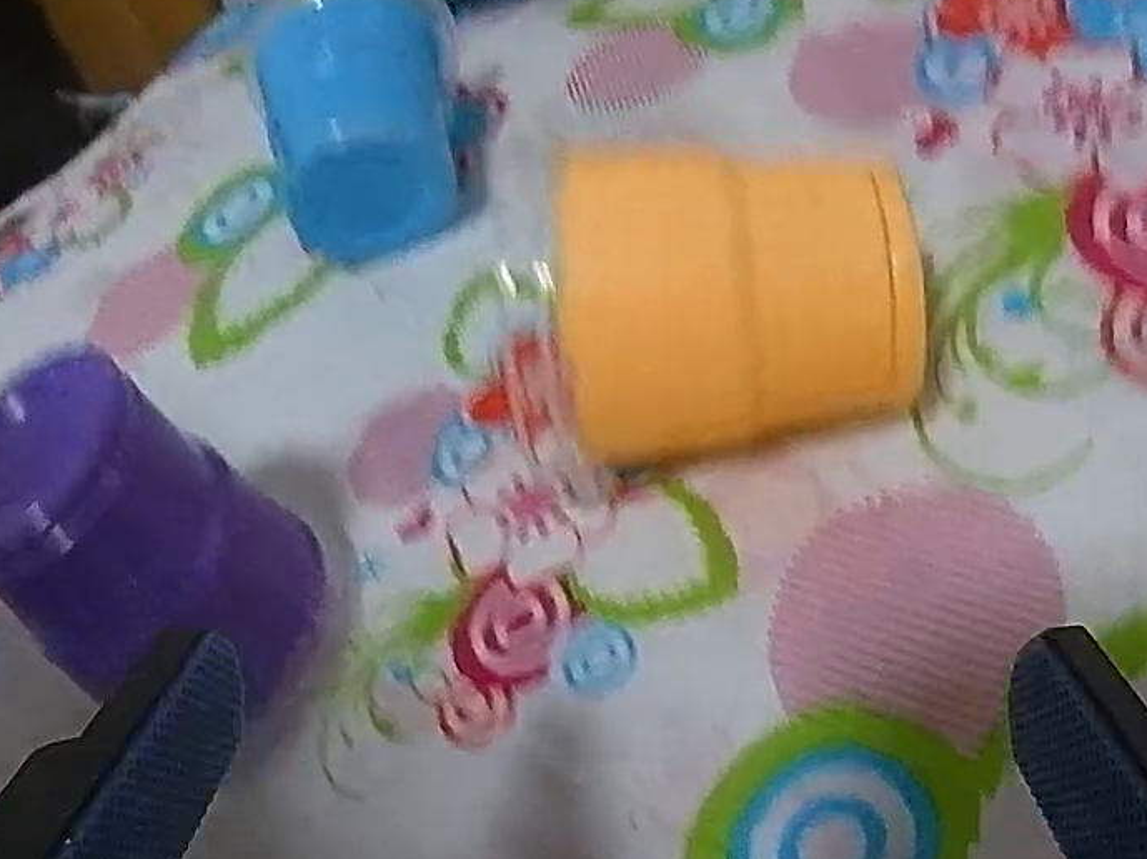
Which of the orange cup at pixel x=728, y=302 or the blue cup at pixel x=358, y=45 does not have the other one to its right, from the camera's view? Answer: the orange cup
In top-left-origin pixel coordinates, would checking whether the y of the blue cup at pixel x=358, y=45 is below the y of the orange cup at pixel x=728, y=302 numerically return true? Answer: yes
If a vertical line swept across the image from right to left, which would it hit last: the orange cup at pixel x=728, y=302 or the blue cup at pixel x=358, y=45? Answer: the blue cup
Would the purple cup at pixel x=109, y=526 survive a crop that discards the left half of the image? Answer: no
The purple cup at pixel x=109, y=526 should sit in the middle of the final image. Adding canvas is not allowed, only trimming: which side, right or left? Answer: right
Scrolling through this picture from its upper end, which of the purple cup at pixel x=109, y=526 or the orange cup at pixel x=728, y=302 do you come across first? Answer: the orange cup
